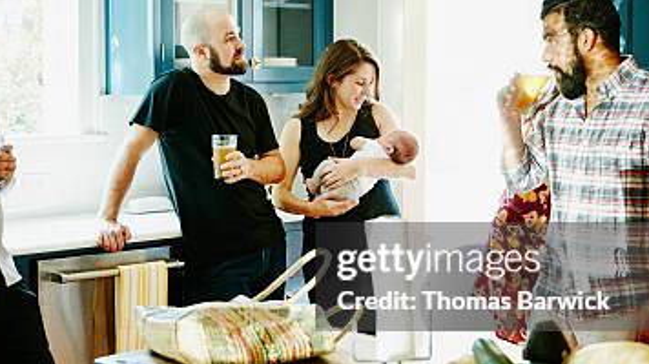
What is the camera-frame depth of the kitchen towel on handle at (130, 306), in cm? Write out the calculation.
Opposite edges: (141, 262), (141, 349)
True size across the line of sight ≈ 29.9 cm
Apparent size = 349 - 262 = 87 px
Focal length ≈ 1190 px
Distance from the camera = focal length · true size / apparent size = 1190 · 29.9 / 87 = 409.0 cm
